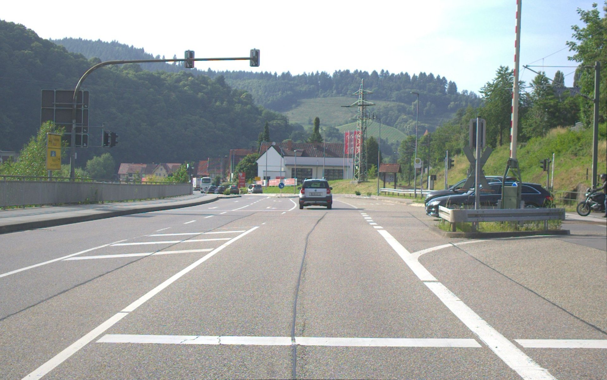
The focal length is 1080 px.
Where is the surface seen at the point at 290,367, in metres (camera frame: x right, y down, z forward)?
(-0.09, 1.43, 8.58)

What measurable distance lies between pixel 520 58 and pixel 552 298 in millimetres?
16906

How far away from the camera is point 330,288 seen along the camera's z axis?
14.6 meters

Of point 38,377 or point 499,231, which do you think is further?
point 499,231

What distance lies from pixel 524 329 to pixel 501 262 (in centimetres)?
856

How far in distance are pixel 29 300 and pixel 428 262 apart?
8363mm

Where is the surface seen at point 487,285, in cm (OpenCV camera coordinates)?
(261, 139, 1526)

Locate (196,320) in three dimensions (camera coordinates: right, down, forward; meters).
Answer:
(-1.09, 1.38, 11.20)

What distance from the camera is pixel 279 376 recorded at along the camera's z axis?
8.15 metres

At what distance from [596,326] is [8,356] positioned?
5.80 m

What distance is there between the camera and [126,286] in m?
14.5

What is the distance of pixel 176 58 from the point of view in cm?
4882

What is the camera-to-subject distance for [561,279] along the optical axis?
16301 millimetres

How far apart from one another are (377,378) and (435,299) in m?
5.35

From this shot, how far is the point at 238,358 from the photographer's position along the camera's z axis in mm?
8923

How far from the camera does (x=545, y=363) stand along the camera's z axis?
8794 millimetres

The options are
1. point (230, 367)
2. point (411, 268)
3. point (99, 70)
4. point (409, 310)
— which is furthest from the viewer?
point (99, 70)

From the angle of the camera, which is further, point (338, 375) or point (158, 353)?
point (158, 353)

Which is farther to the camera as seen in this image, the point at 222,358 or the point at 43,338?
the point at 43,338

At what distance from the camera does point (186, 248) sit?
22151mm

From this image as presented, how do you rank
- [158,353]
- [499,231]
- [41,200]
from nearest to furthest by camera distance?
[158,353] → [499,231] → [41,200]

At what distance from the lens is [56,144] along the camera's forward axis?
43764 mm

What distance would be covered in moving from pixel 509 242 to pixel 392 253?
205 inches
